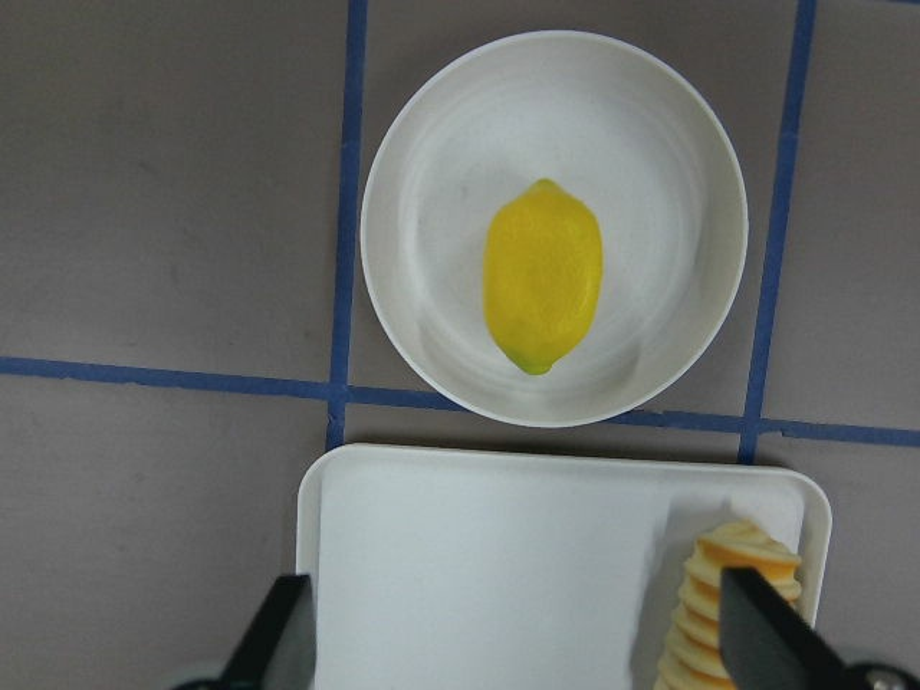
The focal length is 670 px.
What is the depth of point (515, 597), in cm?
39.2
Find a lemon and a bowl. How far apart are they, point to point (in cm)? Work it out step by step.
Lemon: pixel (544, 255), depth ≈ 30.4 cm
Bowl: pixel (580, 108), depth ≈ 34.7 cm
Difference in the image plane ≈ 8.6 cm
Depth difference = 34.7 - 30.4 = 4.3 cm
Straight-line distance = √(difference in the image plane² + depth difference²) = √(8.6² + 4.3²) = 9.6 cm
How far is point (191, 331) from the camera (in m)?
0.368
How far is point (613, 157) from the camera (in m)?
0.352
